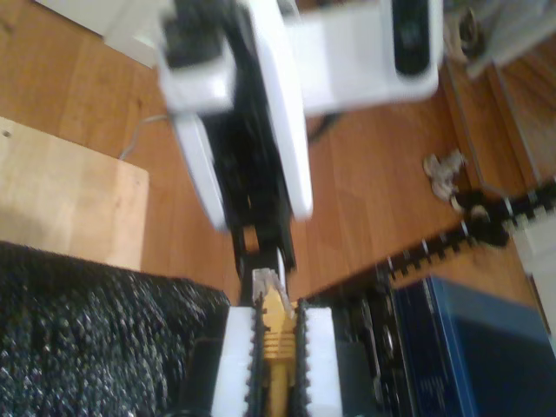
(1) Tell me the distance between the surface at column 349, row 168 and the surface at column 421, row 374. (Unit: m) Roughly is fine. Format: JSON
Solution: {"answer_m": 2.4}
(2) Need depth of the surface at column 440, row 142 from the camera. (Unit: m) Roughly is fine. Format: JSON
Solution: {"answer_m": 3.9}
(3) Checking: how far is the surface at column 349, row 168 from my camera right now (m)? Roughly is fine. Format: JSON
Solution: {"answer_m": 2.9}
(4) What is the true 3D distance from the surface at column 440, row 142 to the surface at column 43, row 98 (m)? Roughly is fine. Format: JSON
Solution: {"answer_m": 2.8}
(5) Depth estimate for the surface at column 421, row 374, please. (Unit: m) Roughly is fine. Format: JSON
Solution: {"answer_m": 0.5}
